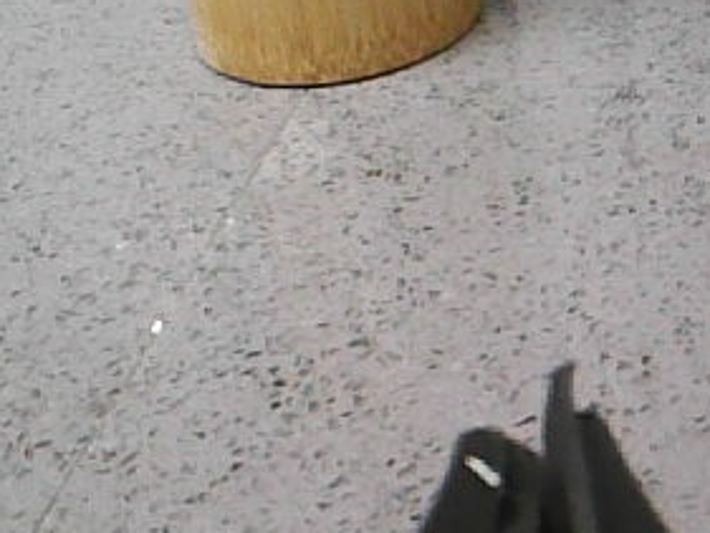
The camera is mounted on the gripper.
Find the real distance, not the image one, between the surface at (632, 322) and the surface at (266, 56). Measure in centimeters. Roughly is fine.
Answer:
About 14 centimeters.
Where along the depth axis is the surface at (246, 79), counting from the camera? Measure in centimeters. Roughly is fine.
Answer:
Roughly 33 centimeters from the viewpoint.
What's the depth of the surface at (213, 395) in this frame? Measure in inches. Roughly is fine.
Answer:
Roughly 9 inches from the viewpoint.
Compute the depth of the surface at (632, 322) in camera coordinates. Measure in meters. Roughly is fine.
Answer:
Somewhere near 0.22 meters.
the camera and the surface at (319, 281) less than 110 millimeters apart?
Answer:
No
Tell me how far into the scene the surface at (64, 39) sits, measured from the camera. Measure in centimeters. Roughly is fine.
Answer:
Depth: 38 centimeters.
